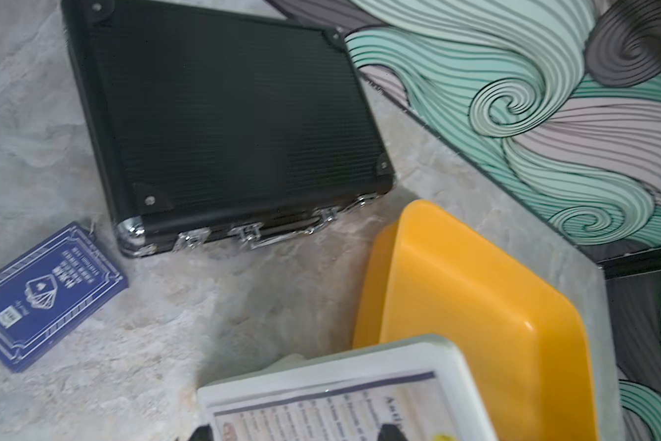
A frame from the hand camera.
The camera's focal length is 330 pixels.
For the yellow tray at pixel (445, 284), what's the left/right correction for the gripper?
Answer:
20.6cm to the right, approximately.
Tell me the distance from the viewpoint to the yellow tray at pixel (445, 284).
Answer:
Roughly 45.6cm.
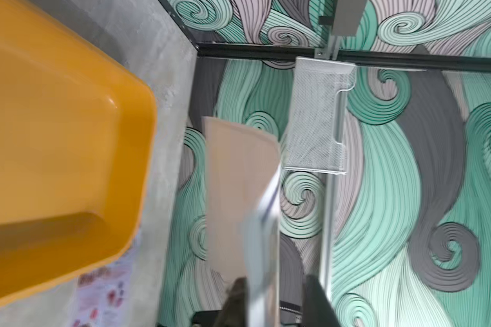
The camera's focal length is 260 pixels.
For the yellow tray at pixel (31, 118), what's the left/right correction for the gripper?
Answer:
28.6cm to the left, approximately.
Tell me the distance from the viewpoint to the yellow tray at pixel (31, 118).
Answer:
Roughly 30.9cm.
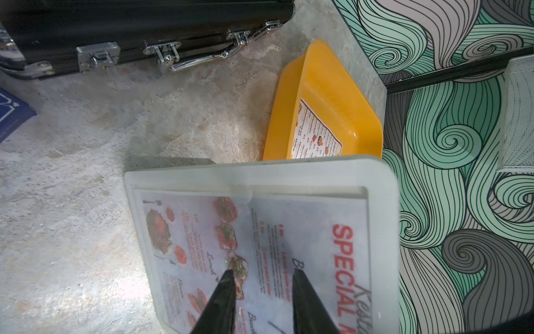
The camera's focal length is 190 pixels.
For the black case at pixel (208, 28), what's the left/right correction for the gripper?
Answer:
5.4cm to the left, approximately.
Tell me the distance from the viewpoint to the black case at pixel (208, 28).
Answer:
Roughly 18.6cm.
